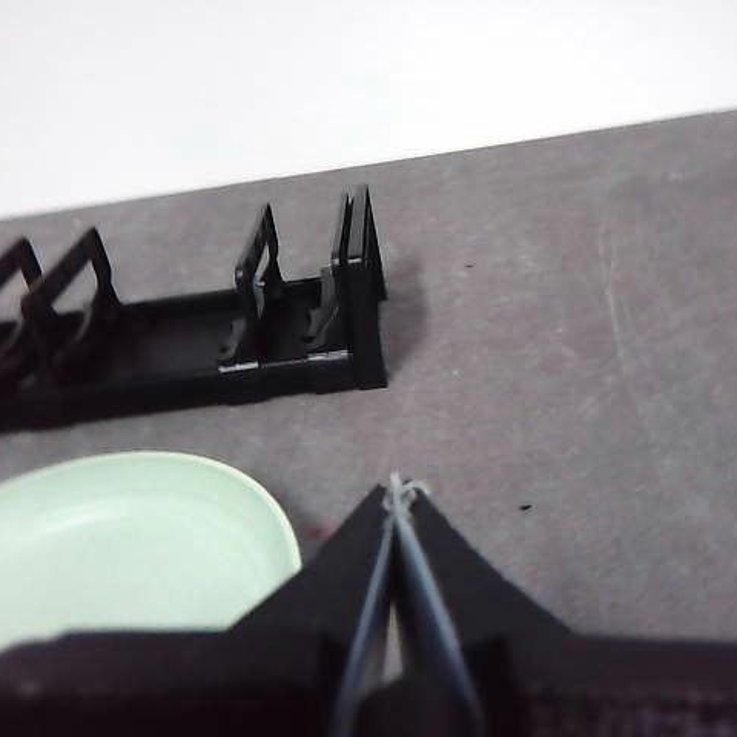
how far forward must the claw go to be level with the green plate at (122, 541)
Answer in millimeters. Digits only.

146

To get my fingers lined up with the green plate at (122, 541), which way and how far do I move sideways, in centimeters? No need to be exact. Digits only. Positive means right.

-12

